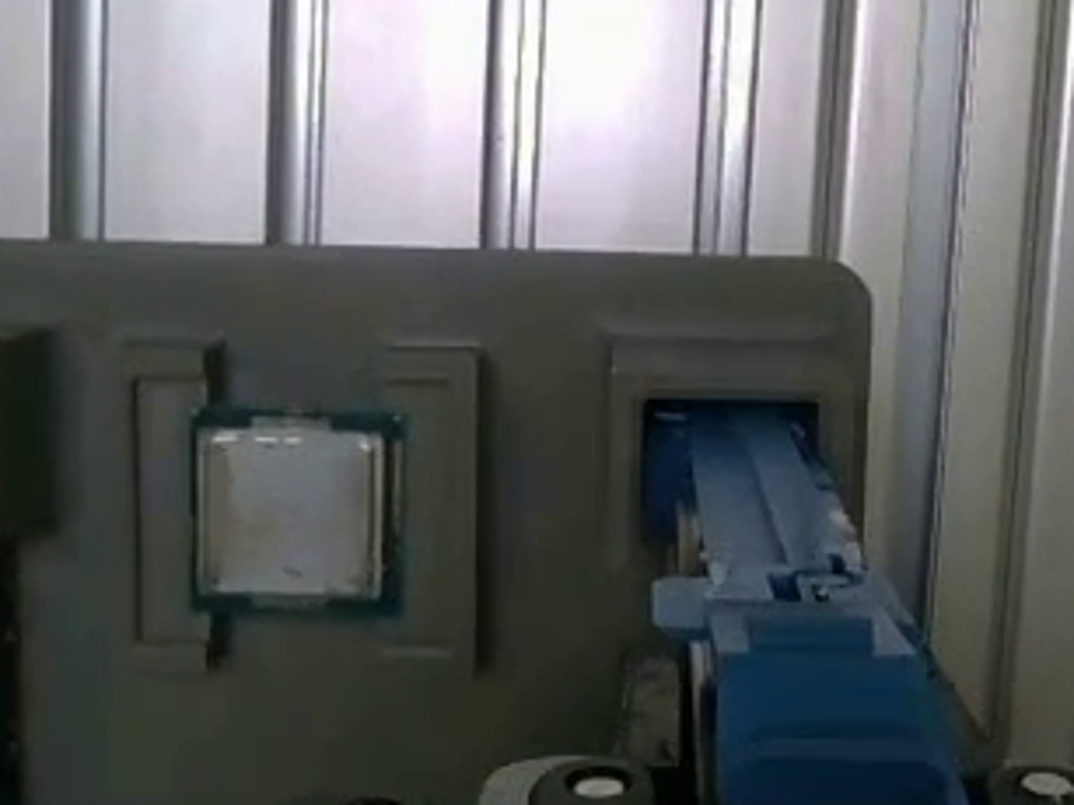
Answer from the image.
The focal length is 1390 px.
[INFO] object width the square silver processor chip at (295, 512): 3.6cm
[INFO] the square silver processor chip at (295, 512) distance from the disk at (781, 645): 12.1cm
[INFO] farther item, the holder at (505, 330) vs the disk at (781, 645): the holder
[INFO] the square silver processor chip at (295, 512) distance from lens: 23.8cm
